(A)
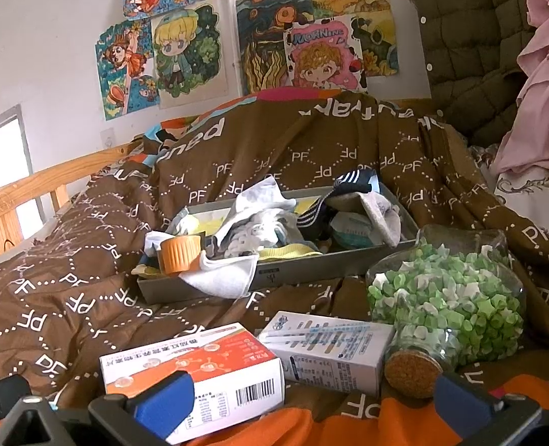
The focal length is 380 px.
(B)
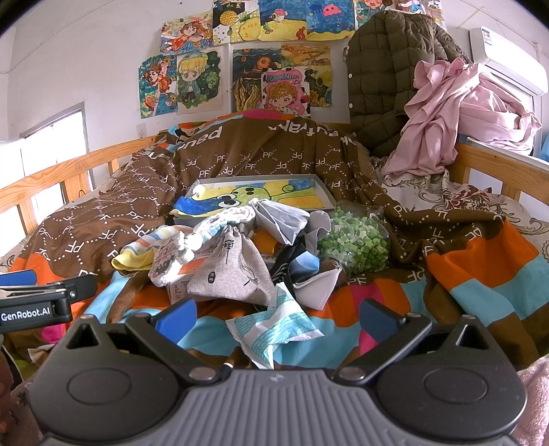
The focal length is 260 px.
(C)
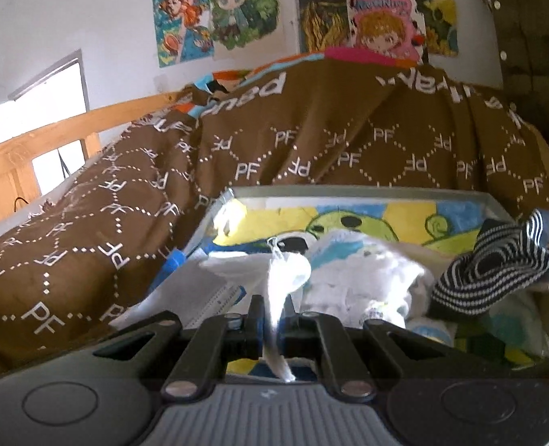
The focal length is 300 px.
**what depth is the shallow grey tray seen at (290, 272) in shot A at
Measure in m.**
0.424 m

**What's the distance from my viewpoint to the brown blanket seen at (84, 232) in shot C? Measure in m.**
0.276 m

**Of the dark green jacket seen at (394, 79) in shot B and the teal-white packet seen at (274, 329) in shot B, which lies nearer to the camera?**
the teal-white packet

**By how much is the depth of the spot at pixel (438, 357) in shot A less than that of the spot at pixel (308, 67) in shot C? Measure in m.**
0.305 m

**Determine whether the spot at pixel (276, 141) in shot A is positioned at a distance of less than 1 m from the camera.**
yes

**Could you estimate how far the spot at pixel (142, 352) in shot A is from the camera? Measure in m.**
0.272 m

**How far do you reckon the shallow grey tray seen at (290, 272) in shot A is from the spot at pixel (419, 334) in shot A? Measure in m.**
0.196 m

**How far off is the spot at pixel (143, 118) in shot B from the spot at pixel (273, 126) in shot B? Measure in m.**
0.900 m

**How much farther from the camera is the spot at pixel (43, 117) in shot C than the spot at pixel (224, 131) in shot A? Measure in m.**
0.459 m

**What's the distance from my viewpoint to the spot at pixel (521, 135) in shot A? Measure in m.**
0.509 m

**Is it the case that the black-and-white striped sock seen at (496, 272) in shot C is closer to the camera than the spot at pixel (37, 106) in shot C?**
yes

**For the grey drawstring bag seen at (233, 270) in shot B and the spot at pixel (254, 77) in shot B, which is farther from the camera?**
the spot at pixel (254, 77) in shot B

